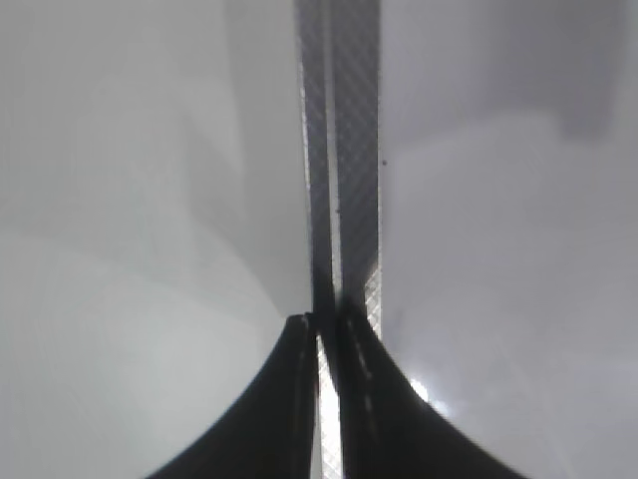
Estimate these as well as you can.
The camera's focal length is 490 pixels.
Distance (the surface at column 138, row 242, the surface at column 30, row 82) ... 3.9 centimetres
the surface at column 619, row 36 distance to camera ... 9.7 centimetres
real distance the surface at column 588, row 63 to the surface at column 619, row 36 ... 0.7 centimetres
depth to the surface at column 168, row 406 ... 12.8 centimetres
